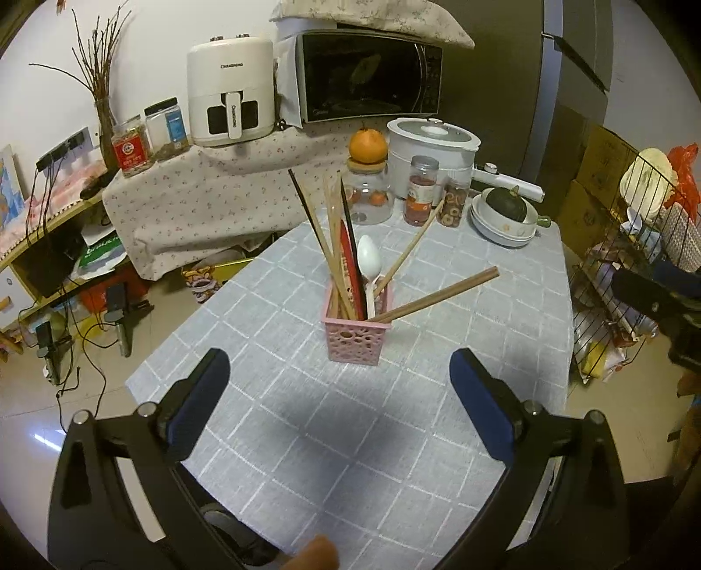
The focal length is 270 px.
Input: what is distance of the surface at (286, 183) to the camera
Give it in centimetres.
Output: 72.1
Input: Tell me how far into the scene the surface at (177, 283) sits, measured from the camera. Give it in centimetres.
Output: 81.4
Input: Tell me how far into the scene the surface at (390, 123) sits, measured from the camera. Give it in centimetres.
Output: 58.8
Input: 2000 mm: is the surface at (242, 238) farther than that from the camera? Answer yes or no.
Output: no
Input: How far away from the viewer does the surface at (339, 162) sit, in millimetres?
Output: 749
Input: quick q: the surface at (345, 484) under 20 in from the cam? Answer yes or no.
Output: yes
